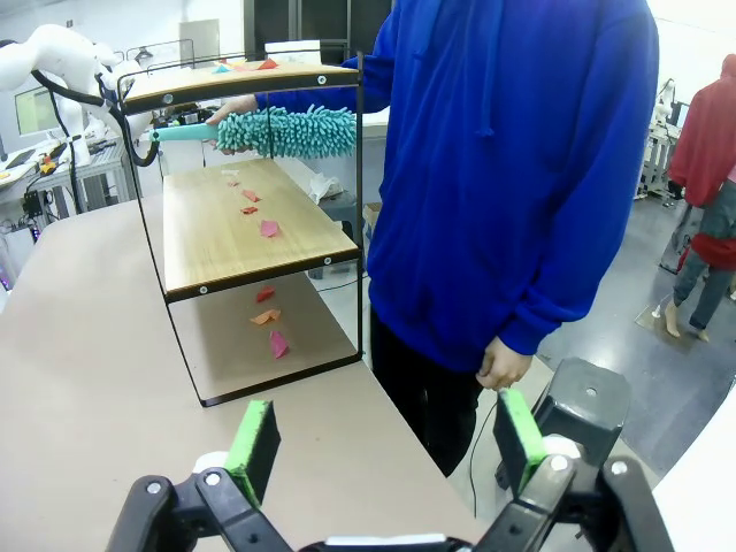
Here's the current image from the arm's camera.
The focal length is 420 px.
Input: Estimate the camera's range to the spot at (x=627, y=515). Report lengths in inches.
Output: Around 2.9 inches.
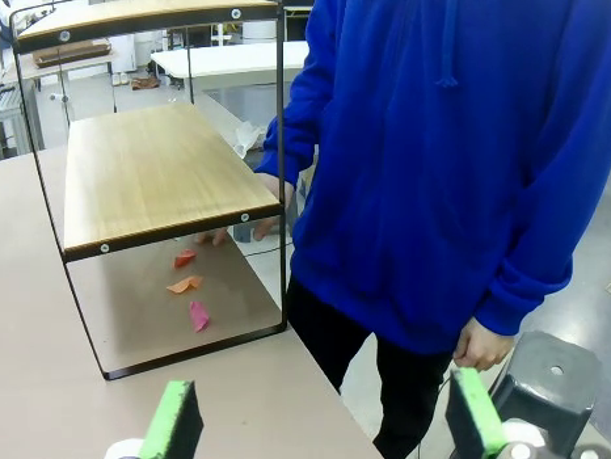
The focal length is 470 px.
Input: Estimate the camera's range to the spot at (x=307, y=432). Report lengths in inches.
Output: Around 15.9 inches.
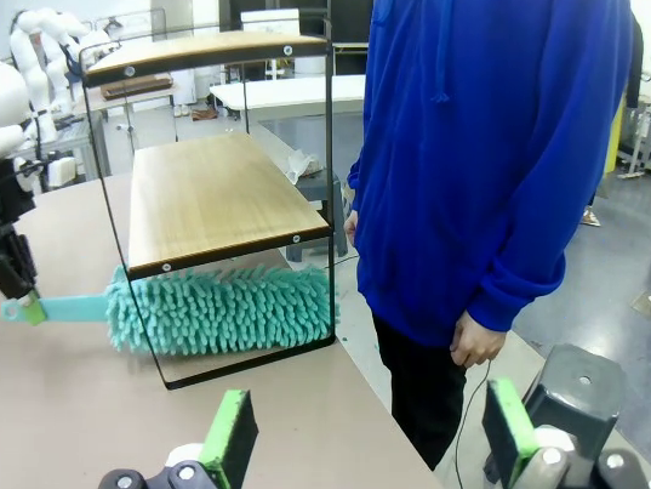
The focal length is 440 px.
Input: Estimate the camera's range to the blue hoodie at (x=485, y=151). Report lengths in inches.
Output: Around 20.1 inches.
